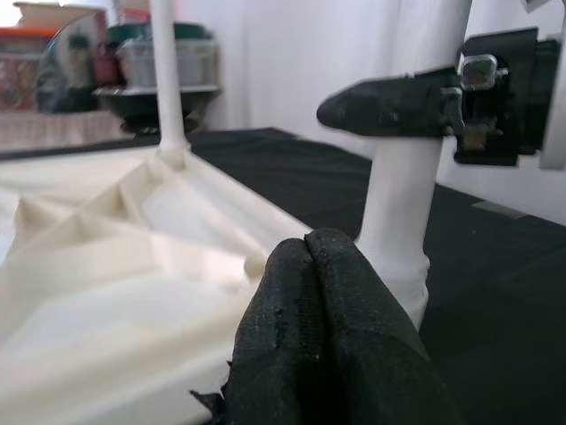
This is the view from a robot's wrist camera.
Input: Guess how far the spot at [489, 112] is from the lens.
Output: I'd say 14.6 centimetres.
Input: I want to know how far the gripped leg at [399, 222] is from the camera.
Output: I'd say 19.1 centimetres.
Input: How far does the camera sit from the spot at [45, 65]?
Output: The camera is 106.7 centimetres from the spot at [45, 65].
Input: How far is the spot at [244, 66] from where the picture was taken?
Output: The depth is 95.7 centimetres.
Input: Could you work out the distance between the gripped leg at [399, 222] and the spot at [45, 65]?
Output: It comes to 124.1 centimetres.
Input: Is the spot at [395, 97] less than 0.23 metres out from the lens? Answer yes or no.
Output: yes
